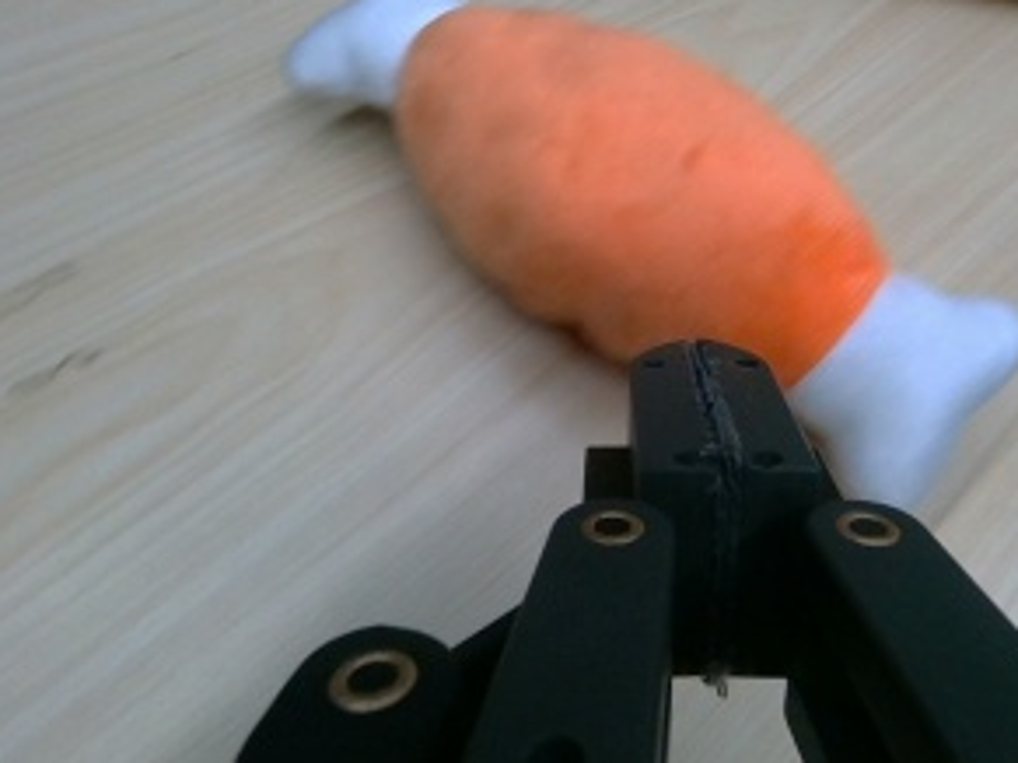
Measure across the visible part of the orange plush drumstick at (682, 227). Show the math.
True size ≈ 17.9 cm
Endpoints: (327, 20), (979, 401)
Size in the image = √((979 − 327)² + (401 − 20)²) = 755 px
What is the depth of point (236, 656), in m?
0.145
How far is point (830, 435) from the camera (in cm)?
15.6
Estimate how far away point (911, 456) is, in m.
0.149
